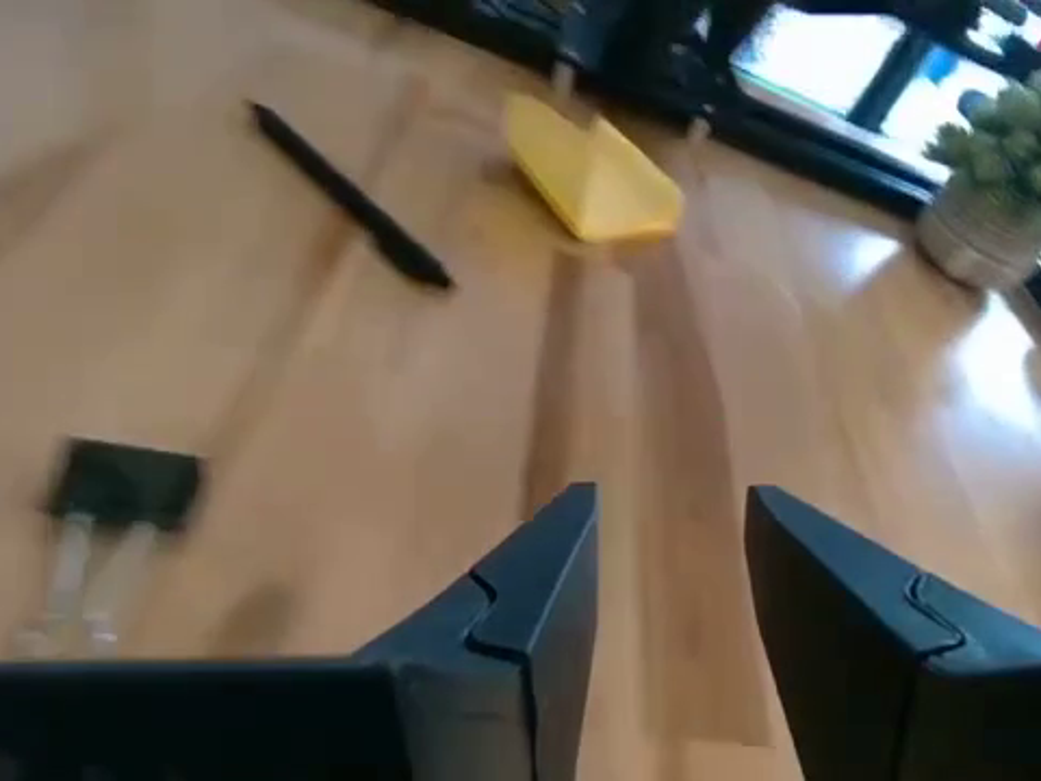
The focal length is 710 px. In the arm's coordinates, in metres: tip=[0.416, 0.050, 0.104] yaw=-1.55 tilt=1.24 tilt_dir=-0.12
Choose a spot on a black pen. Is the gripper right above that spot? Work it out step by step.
Black pen: at (417, 263)
Going straight down, the gripper lands at: (494, 776)
Gap right in the picture ≈ -0.064 m
Gap up in the picture ≈ 0.191 m
Picture right, in the arm's axes = (cos(yaw), sin(yaw)) = (cos(-1.55), sin(-1.55)) = (0.021, -1.000)
Picture up, in the arm's axes = (-sin(yaw), cos(yaw)) = (1.000, 0.021)
Move = gap right × picture right + gap up × picture up = -0.064 × (0.021, -1.000) + 0.191 × (1.000, 0.021) = (0.190, 0.068) m
Goal = tip + move = (0.416, 0.050) + (0.190, 0.068) = (0.606, 0.118) m
Length of the move = √(0.190² + 0.068²) = 0.202 m
Lined up (within 0.02 m)? 0.202 ≥ 0.02, so no
